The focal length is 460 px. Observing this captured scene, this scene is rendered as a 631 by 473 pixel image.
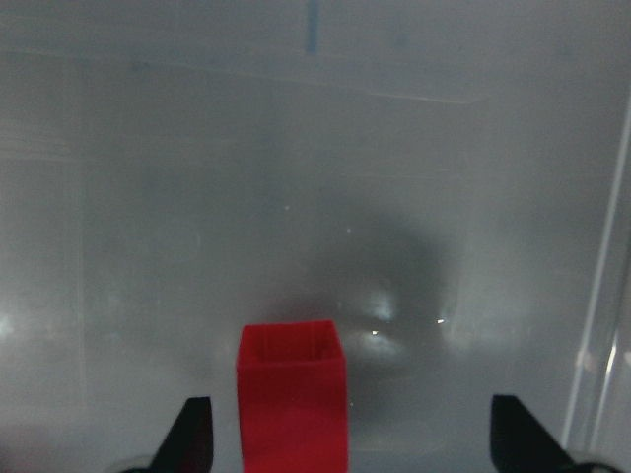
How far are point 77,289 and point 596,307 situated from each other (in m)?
0.190

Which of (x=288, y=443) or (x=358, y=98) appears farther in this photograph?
(x=358, y=98)

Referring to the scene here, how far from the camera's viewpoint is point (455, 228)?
0.163m

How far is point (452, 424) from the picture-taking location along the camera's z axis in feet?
0.583

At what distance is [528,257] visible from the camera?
168 millimetres

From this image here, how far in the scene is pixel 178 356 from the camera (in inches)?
6.37

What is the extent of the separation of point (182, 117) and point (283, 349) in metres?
0.080

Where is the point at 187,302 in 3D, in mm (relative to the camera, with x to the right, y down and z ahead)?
(-46, 23, 158)

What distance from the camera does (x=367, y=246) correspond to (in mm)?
161

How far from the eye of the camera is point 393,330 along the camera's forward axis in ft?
0.551

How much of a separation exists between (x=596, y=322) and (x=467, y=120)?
95mm

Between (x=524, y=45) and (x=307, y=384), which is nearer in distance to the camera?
(x=307, y=384)

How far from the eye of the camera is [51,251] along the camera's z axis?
0.151 meters

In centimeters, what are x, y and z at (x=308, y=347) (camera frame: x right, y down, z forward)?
(-0.4, 3.4, 14.0)

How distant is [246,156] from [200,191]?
2.0 centimetres

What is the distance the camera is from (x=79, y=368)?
15.9 cm

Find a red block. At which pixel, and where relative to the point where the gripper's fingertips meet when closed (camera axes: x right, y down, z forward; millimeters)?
(293, 393), offset (-19, -14, -33)
